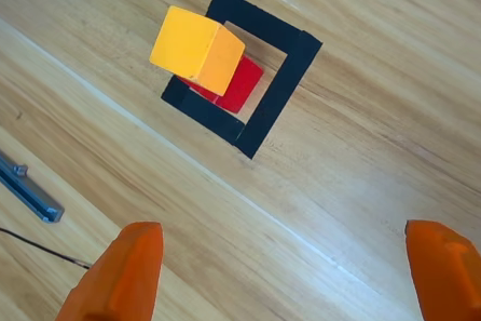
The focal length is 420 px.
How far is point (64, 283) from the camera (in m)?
0.407
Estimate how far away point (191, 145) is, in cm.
35.5
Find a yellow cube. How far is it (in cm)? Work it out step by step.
Pixel: (195, 47)
Edge pixels: (159, 31), (236, 66)
Size in pixels = √((236 - 159)² + (66 - 31)²) = 85 px
Physical size ≈ 5.4 cm
Depth = focal length · physical size / size in pixels = 420 · 5.4 / 85 = 26.7 cm
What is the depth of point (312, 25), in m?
0.316
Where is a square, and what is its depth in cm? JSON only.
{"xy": [301, 45], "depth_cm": 32.0}
